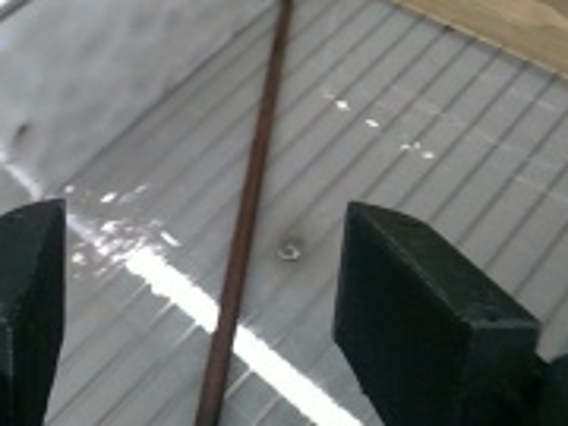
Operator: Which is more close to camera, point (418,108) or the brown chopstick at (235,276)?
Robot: The brown chopstick at (235,276) is closest.
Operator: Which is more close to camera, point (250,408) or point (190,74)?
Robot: Point (250,408) is closest.
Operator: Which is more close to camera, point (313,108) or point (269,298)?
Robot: Point (269,298) is closest.
